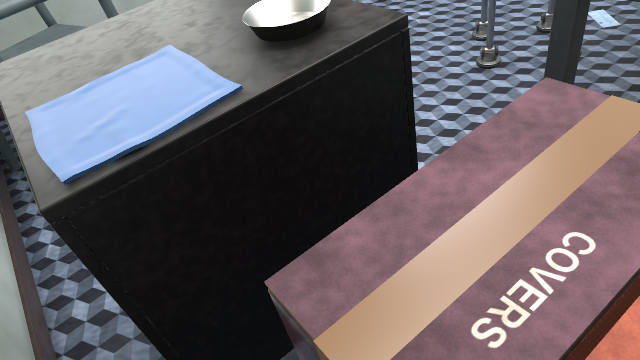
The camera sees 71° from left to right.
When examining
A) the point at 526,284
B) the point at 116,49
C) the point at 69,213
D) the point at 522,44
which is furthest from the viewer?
the point at 522,44

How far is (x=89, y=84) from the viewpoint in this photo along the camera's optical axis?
1.839 ft

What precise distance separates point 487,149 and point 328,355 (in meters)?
0.193

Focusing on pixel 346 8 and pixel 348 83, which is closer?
pixel 348 83

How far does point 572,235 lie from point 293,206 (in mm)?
364

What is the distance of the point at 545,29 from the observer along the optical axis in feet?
6.305

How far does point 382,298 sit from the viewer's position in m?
0.254

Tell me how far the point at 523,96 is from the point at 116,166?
368 mm

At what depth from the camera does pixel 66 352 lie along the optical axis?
116.8cm

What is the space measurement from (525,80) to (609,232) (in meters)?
1.615

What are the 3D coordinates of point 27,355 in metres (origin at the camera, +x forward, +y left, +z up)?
(1.036, 0.680, -0.408)

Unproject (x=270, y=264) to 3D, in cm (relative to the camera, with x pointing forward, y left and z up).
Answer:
(59.8, 6.6, -11.3)

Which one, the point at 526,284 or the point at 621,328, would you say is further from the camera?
the point at 526,284

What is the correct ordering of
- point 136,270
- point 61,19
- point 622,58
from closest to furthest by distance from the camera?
point 136,270 → point 622,58 → point 61,19

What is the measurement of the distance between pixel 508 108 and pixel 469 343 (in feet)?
0.699

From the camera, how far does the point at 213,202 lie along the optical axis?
1.625 ft

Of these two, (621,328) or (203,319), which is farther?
(203,319)

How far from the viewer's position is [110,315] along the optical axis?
4.042 feet

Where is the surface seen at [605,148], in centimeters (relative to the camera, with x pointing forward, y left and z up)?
(30.9, -19.8, 2.2)

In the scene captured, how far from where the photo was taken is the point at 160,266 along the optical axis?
490mm

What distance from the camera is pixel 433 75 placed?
185.1 cm

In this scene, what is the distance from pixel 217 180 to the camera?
0.485 m

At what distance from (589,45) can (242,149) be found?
1824 mm
